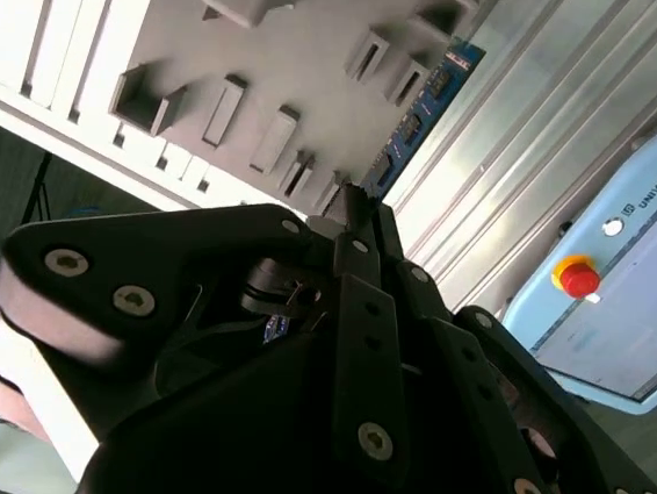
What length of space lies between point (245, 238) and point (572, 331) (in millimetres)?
424

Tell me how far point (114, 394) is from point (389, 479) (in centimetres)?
4.3

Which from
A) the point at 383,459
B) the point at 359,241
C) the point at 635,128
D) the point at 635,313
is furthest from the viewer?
the point at 635,313

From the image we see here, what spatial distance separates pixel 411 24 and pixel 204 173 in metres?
0.208

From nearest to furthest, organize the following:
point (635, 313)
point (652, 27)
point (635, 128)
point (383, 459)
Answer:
point (383, 459)
point (652, 27)
point (635, 128)
point (635, 313)

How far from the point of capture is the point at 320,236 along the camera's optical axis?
13.0cm

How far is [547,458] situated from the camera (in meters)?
0.098

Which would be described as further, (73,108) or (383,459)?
(73,108)

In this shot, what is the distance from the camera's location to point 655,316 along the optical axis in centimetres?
43.5

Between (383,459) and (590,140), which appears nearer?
(383,459)

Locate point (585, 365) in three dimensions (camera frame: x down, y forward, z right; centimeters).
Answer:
(11.9, 45.8, 25.9)

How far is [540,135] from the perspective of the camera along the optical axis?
37.7 cm

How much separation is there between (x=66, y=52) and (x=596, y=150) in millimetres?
435

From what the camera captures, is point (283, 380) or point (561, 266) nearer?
point (283, 380)

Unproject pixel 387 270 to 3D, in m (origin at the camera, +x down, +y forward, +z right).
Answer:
(0.007, 0.133, 0.017)

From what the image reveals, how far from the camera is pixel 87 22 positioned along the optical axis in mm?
346

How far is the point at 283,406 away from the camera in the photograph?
2.85 inches

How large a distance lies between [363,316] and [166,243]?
0.136 feet

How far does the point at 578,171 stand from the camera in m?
0.391

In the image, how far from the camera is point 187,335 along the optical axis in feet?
0.313

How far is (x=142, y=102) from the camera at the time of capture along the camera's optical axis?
364 mm

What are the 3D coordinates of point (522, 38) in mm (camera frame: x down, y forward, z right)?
(-155, 342, 145)

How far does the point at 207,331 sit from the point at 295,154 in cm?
30.1
